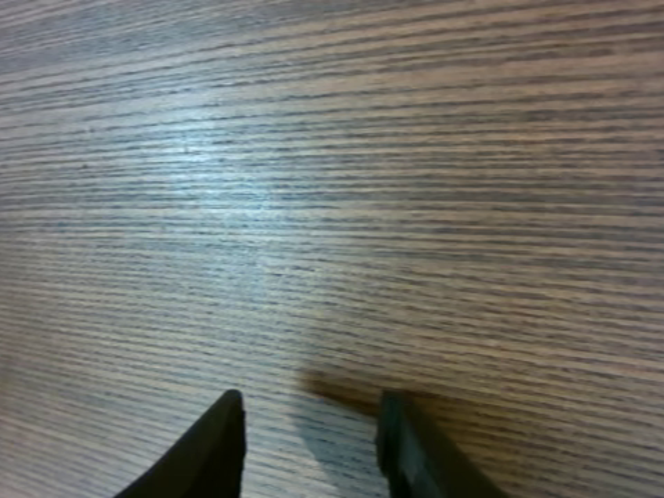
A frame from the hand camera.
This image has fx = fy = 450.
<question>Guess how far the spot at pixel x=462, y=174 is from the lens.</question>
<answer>9 cm</answer>
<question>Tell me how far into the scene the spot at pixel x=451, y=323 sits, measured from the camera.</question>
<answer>9 cm</answer>
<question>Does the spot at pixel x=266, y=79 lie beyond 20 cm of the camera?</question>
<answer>no</answer>
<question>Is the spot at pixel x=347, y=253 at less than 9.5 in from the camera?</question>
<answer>yes</answer>
